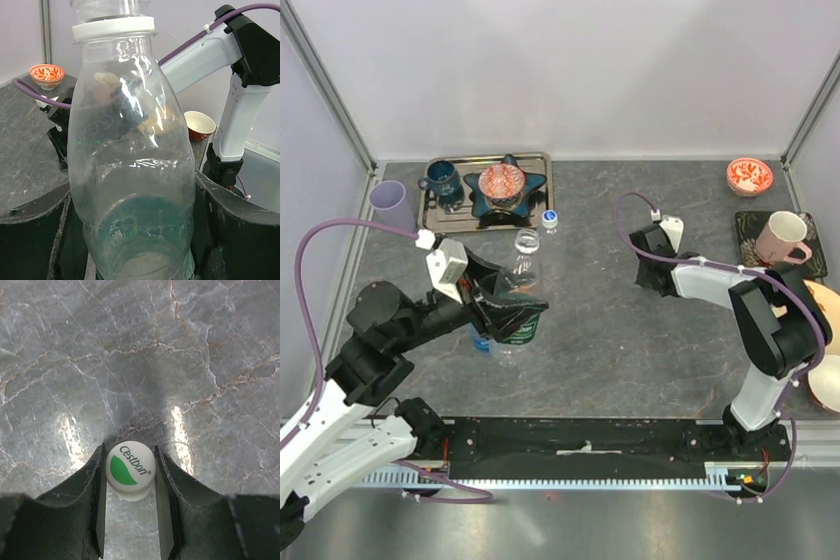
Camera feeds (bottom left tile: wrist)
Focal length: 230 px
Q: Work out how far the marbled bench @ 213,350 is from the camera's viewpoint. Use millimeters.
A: Roughly 143 millimeters
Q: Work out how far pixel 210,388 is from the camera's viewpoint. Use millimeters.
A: Roughly 146 millimeters
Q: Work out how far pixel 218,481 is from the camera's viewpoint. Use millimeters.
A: Roughly 155 millimeters
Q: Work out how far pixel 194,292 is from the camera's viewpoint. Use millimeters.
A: Roughly 137 millimeters
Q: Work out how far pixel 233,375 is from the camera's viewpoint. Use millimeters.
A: Roughly 145 millimeters
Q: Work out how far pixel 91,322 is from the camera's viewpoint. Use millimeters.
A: Roughly 140 millimeters
